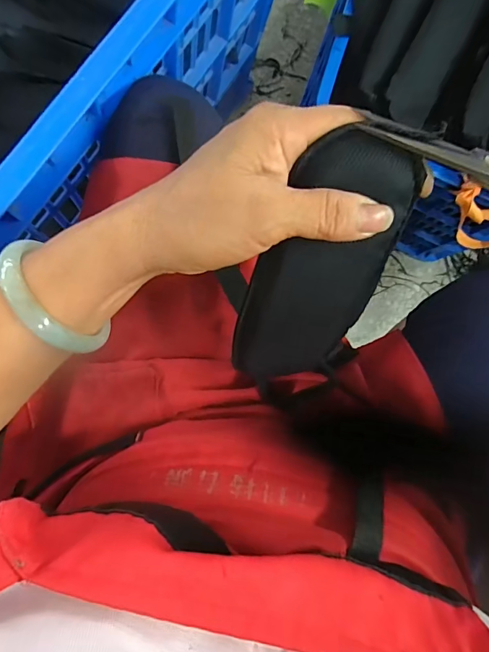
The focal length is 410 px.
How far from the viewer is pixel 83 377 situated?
0.35m

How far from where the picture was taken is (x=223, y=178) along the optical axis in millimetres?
171

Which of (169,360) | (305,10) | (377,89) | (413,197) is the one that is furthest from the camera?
(305,10)

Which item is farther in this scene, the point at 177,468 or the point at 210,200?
the point at 177,468

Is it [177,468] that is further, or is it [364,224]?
[177,468]

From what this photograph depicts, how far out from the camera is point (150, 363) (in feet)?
1.12

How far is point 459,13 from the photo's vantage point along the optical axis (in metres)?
0.51

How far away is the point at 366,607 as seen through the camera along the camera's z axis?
19.1 centimetres

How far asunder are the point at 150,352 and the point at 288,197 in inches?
8.55

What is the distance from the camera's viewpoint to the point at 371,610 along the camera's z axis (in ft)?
0.63

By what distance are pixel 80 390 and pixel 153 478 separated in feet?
0.38

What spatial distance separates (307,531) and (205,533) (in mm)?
64

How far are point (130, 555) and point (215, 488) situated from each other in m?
0.10

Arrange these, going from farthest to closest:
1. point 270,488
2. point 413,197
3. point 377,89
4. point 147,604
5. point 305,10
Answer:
point 305,10 → point 377,89 → point 270,488 → point 413,197 → point 147,604

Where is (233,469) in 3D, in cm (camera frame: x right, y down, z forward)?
(-0.8, 10.0, 28.5)

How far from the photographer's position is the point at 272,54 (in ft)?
2.80

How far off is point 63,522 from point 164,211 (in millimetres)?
165

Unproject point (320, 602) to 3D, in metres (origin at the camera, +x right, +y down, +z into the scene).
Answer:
(0.034, 0.124, 0.183)

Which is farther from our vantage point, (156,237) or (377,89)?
(377,89)

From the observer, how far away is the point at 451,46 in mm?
518

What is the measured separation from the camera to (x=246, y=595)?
0.574 feet

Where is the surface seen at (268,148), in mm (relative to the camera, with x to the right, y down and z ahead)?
(10, -76, 175)

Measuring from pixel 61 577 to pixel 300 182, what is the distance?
20.3 centimetres
